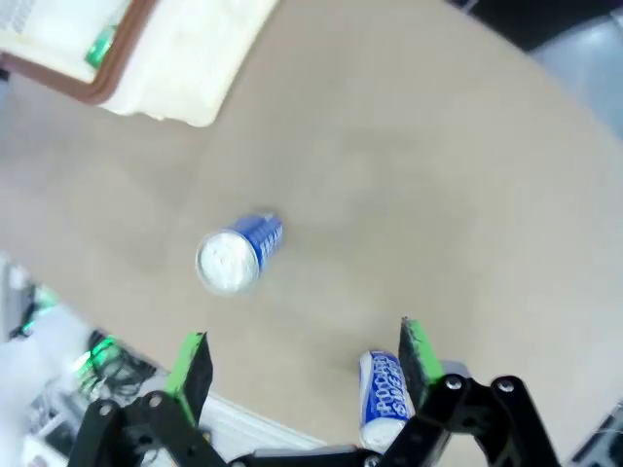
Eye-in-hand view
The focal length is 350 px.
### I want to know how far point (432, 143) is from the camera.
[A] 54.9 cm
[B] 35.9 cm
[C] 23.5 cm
[B]

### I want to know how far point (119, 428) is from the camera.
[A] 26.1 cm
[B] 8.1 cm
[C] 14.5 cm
[B]

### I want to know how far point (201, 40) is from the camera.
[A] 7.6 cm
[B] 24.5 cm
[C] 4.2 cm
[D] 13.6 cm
[B]

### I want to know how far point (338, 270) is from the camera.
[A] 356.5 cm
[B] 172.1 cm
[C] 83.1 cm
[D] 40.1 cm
[D]

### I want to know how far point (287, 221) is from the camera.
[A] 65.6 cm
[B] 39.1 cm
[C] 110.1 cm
[B]

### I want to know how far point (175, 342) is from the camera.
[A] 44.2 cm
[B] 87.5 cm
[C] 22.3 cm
[A]

